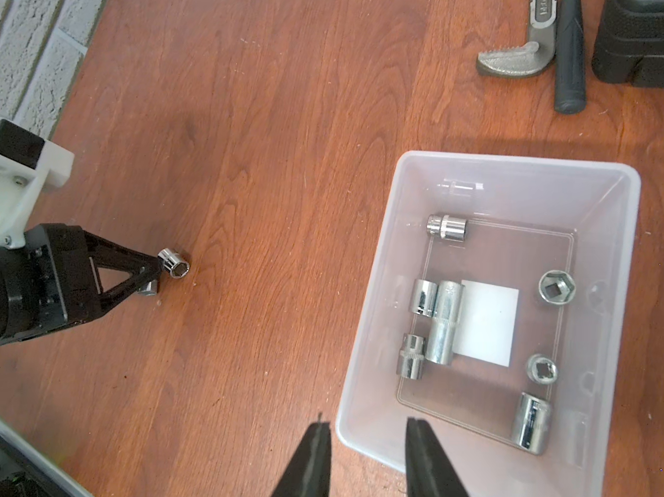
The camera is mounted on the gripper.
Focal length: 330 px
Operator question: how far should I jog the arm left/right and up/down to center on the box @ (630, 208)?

Right: 0.109 m; up: 0.041 m

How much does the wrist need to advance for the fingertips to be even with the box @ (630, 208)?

0.072 m

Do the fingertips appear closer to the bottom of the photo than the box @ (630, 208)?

Yes

